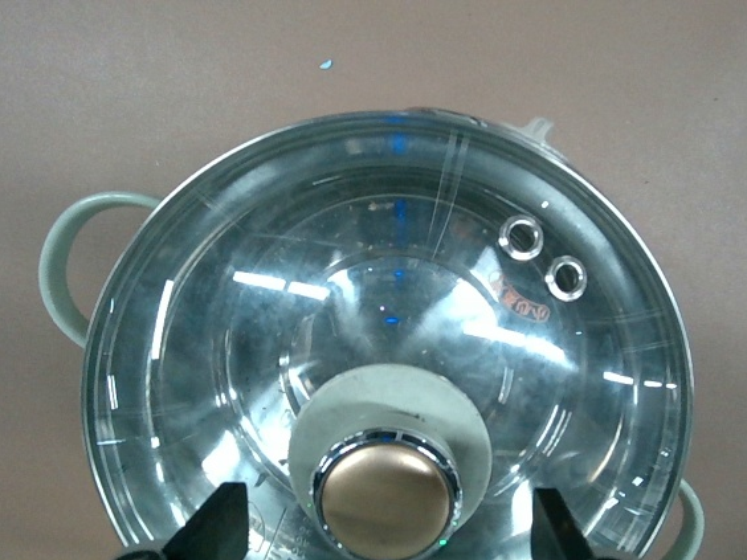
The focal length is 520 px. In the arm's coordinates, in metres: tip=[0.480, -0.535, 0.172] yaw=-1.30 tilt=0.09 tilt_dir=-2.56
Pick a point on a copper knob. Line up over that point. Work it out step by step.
Copper knob: at (387, 499)
Going straight down, the gripper lands at: (390, 517)
Error right in the image ≈ 0.000 m
Error up in the image ≈ 0.016 m
Image right, in the arm's axes = (cos(yaw), sin(yaw)) = (cos(-1.30), sin(-1.30)) = (0.267, -0.964)
Image up, in the arm's axes = (-sin(yaw), cos(yaw)) = (0.964, 0.267)
Move = error right × image right + error up × image up = 0.000 × (0.267, -0.964) + 0.016 × (0.964, 0.267) = (0.015, 0.004) m
New position = tip + move = (0.480, -0.535) + (0.015, 0.004) = (0.495, -0.531) m
Distance to move = √(0.015² + 0.004²) = 0.016 m
Lined up before the move (within 0.02 m)? 0.016 < 0.02, so yes
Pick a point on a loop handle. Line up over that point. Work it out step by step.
Loop handle: at (64, 249)
Going straight down, the gripper lands at: (390, 517)
Error right in the image ≈ -0.130 m
Error up in the image ≈ 0.086 m
Image right, in the arm's axes = (cos(yaw), sin(yaw)) = (cos(-1.30), sin(-1.30)) = (0.267, -0.964)
Image up, in the arm's axes = (-sin(yaw), cos(yaw)) = (0.964, 0.267)
Move = error right × image right + error up × image up = -0.130 × (0.267, -0.964) + 0.086 × (0.964, 0.267) = (0.048, 0.148) m
New position = tip + move = (0.480, -0.535) + (0.048, 0.148) = (0.528, -0.387) m
Distance to move = √(0.048² + 0.148²) = 0.156 m
Lined up before the move (within 0.02 m)? 0.156 ≥ 0.02, so no
